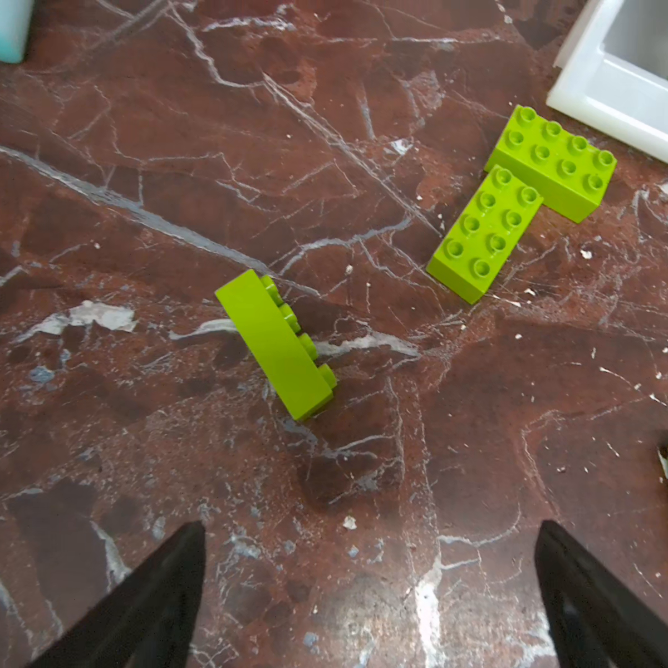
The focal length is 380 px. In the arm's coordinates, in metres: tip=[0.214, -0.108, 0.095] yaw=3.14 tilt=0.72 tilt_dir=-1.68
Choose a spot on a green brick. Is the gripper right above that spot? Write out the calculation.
Green brick: at (250, 298)
Going straight down, the gripper lands at: (347, 495)
Error right in the image ≈ -0.045 m
Error up in the image ≈ 0.081 m
Image right, in the arm's axes = (cos(yaw), sin(yaw)) = (cos(3.14), sin(3.14)) = (-1.000, 0.002)
Image up, in the arm's axes = (-sin(yaw), cos(yaw)) = (-0.002, -1.000)
Move = error right × image right + error up × image up = -0.045 × (-1.000, 0.002) + 0.081 × (-0.002, -1.000) = (0.045, -0.081) m
New position = tip + move = (0.214, -0.108) + (0.045, -0.081) = (0.259, -0.189) m
Length of the move = √(0.045² + (-0.081)²) = 0.093 m
Lined up (within 0.02 m)? 0.093 ≥ 0.02, so no
